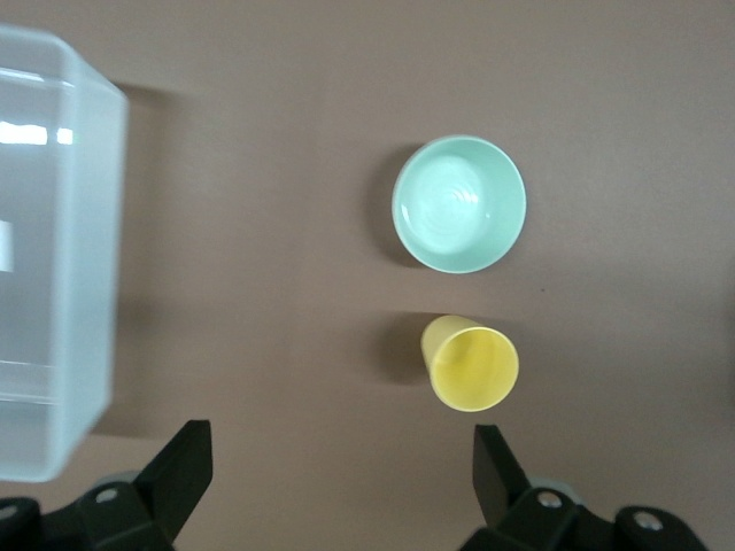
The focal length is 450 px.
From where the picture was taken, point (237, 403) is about 45.1 centimeters away.
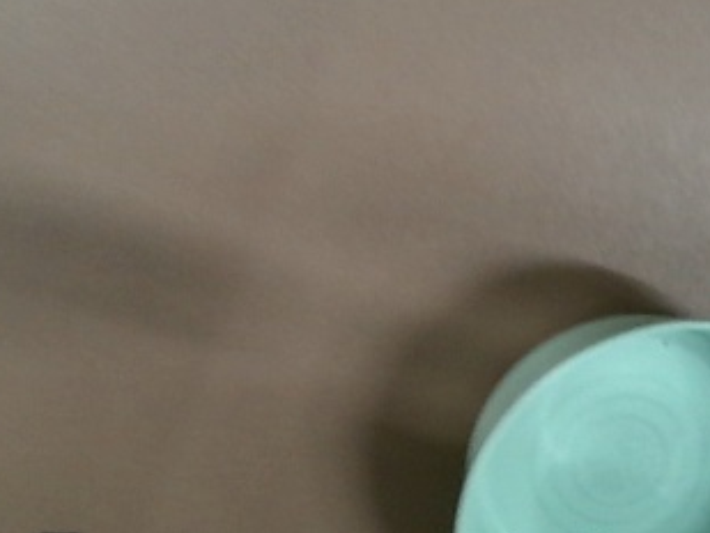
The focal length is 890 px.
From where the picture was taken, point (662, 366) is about 27.4 centimeters away.
